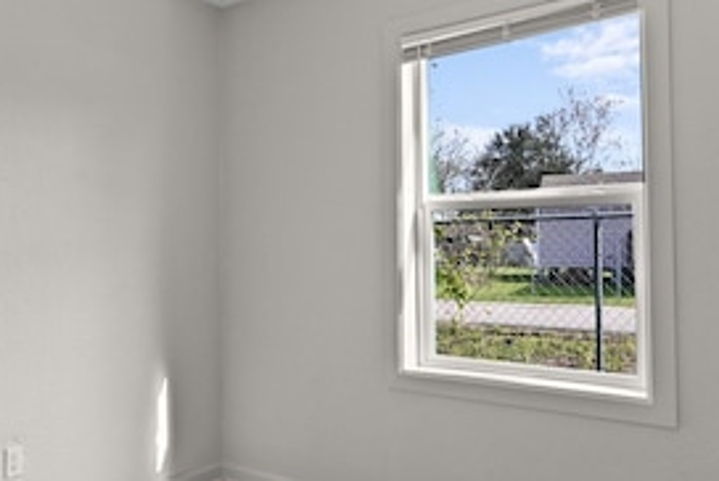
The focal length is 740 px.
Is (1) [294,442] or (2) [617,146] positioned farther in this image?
(1) [294,442]

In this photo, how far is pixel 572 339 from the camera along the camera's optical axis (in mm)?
2904

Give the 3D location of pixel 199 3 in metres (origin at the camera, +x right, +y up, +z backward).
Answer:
(-0.82, 1.19, -3.66)

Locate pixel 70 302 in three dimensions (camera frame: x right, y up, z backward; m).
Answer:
(-1.23, -0.26, -2.95)

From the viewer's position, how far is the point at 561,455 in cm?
279

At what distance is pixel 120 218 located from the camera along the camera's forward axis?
3191 mm

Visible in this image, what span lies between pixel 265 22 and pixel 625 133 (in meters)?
1.74

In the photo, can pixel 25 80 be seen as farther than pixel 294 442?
No

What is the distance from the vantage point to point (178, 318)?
137 inches

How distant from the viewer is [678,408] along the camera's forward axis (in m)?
2.59

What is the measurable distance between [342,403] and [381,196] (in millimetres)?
938

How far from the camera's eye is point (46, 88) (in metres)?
2.88

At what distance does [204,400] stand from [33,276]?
1.18 m

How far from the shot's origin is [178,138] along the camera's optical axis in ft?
11.5

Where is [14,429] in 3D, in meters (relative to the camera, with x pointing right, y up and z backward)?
(-1.37, -0.75, -2.70)

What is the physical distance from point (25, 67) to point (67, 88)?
21cm

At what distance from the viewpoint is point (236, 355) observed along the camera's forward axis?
12.0 feet

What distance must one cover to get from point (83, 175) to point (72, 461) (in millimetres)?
1216

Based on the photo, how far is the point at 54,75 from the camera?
9.56 feet

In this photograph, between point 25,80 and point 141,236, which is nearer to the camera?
point 25,80

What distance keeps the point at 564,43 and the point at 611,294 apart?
949 mm
